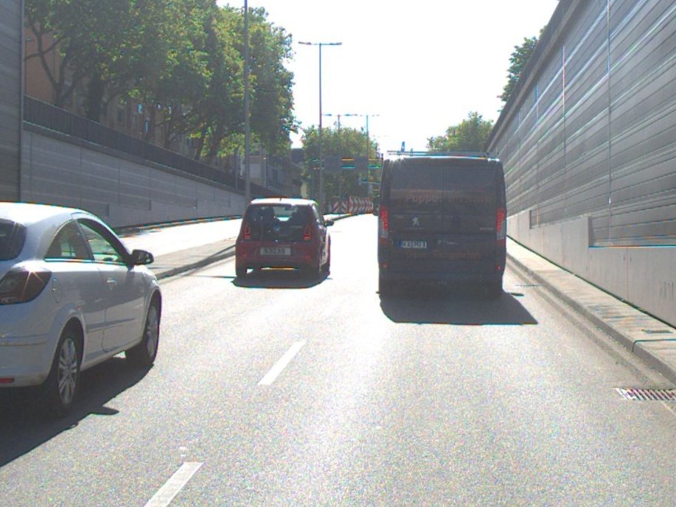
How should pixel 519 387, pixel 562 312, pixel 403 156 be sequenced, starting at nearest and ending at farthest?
1. pixel 519 387
2. pixel 562 312
3. pixel 403 156

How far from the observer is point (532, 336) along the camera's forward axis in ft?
44.9

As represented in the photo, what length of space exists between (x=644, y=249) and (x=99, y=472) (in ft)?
31.9

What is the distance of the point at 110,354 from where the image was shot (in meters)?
9.63

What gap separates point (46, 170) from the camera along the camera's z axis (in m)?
44.7

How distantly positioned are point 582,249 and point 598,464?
14527mm

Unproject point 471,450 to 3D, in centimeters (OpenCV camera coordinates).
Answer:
(84, 118, 750)

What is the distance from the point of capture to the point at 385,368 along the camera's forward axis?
11.1 m

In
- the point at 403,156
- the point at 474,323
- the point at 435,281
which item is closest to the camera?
the point at 474,323

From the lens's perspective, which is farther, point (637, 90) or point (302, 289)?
point (302, 289)

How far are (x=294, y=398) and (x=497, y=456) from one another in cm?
247

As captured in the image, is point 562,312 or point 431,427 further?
point 562,312

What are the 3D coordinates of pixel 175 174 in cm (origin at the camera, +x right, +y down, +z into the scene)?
(-887, -418, 6640)

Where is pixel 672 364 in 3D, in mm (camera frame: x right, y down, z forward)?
(2993, 950, 10482)

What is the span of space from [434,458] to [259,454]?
42.4 inches

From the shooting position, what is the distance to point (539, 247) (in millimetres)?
29742

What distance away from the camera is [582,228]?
2127 cm

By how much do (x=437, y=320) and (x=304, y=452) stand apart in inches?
324

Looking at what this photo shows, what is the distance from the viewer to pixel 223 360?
37.9 ft

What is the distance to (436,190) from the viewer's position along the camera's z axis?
59.3 ft

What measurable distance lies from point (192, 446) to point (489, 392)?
2997 millimetres

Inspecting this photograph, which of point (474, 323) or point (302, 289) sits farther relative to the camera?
point (302, 289)

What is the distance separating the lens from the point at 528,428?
27.1ft
